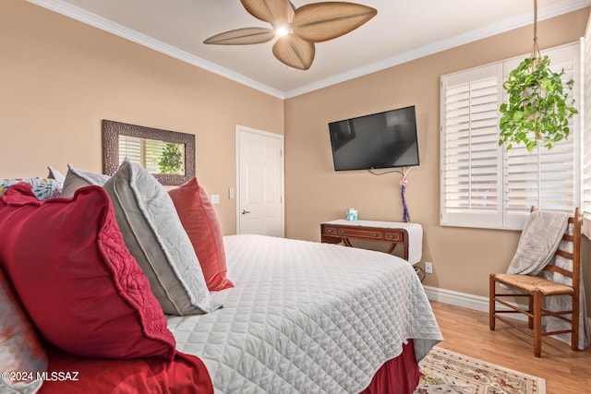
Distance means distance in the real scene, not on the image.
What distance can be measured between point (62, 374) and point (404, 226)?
295 cm

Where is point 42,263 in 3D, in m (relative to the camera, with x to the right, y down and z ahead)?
(-0.50, 0.13, 0.59)

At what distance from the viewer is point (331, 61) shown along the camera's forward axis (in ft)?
11.8

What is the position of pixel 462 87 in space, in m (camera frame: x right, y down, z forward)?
(1.69, -1.11, 3.04)

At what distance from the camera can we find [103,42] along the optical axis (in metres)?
2.77

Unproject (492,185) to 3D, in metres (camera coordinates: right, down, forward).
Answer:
(1.88, -0.11, 2.86)

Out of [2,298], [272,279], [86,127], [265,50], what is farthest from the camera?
[265,50]

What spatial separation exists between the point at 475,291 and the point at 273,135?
3.20m

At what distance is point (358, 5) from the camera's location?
195 centimetres

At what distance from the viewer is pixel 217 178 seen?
3.75 meters

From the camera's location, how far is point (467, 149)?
118 inches

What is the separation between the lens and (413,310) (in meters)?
1.68

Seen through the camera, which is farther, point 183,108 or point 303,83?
point 303,83

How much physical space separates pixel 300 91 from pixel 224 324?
159 inches

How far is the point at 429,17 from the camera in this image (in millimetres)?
2715

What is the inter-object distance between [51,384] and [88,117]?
8.93ft

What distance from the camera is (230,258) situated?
1810mm

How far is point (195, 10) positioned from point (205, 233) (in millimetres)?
2309

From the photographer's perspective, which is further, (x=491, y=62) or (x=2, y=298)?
(x=491, y=62)

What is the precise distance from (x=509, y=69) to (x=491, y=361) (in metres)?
2.50

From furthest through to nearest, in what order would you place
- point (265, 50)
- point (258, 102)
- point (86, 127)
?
point (258, 102), point (265, 50), point (86, 127)

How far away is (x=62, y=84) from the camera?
8.30 feet

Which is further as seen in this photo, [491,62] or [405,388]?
[491,62]
